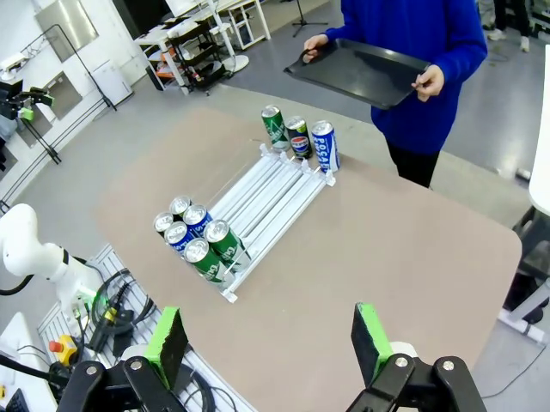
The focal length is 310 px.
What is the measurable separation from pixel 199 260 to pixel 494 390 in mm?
1433

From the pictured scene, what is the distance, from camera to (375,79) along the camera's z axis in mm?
778

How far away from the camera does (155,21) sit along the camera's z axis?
128.57 inches

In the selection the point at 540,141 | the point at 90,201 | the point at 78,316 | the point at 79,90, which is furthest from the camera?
the point at 79,90

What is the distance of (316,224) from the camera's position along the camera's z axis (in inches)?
27.46

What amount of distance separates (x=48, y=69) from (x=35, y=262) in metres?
3.690

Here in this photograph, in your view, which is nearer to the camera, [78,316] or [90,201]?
[78,316]

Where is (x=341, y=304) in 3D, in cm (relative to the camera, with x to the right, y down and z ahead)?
(12.7, 17.4, 57.6)

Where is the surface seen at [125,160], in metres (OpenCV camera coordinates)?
(-1.438, -0.516, 2.721)

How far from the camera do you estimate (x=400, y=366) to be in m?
0.084

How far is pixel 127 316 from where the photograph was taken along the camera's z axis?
849 mm

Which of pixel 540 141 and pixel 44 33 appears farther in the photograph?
pixel 44 33

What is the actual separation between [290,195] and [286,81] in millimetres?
2311

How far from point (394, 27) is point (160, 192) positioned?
33.18 inches

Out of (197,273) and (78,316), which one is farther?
(78,316)

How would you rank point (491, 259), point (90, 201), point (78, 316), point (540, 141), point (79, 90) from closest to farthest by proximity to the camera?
point (491, 259)
point (540, 141)
point (78, 316)
point (90, 201)
point (79, 90)

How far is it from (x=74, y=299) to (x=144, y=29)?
366.5 cm

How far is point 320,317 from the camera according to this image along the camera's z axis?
22.51 inches

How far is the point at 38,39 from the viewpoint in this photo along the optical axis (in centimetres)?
256.6

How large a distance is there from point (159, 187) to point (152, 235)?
0.183 m

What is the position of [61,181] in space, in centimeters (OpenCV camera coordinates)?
(-242.5, -36.9, 294.8)

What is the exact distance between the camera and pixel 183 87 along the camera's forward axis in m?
2.983

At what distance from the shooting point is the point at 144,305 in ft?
2.751
